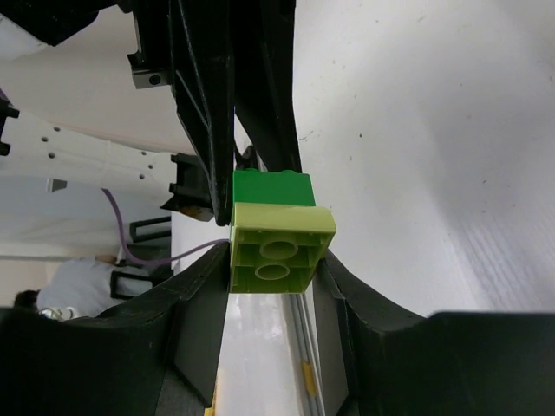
How far is pixel (56, 115) from pixel (268, 80)? (Unit: millimeters) Just the number. 671
Depth of pixel (225, 168) from the viewer? (Unit: millimeters) Just the number. 134
Guess how far pixel (270, 182) is from the lens. (Unit: millimeters) Just the number. 134
in the picture how much farther away pixel (56, 115) is than pixel (304, 127)
(Unit: millimeters) Just the number. 172
Which is at a greater distance from the camera, pixel (268, 80) or pixel (178, 248)? pixel (178, 248)
What's the distance to pixel (36, 263) from the camera position? (Unit: millimeters) Just the number. 2618
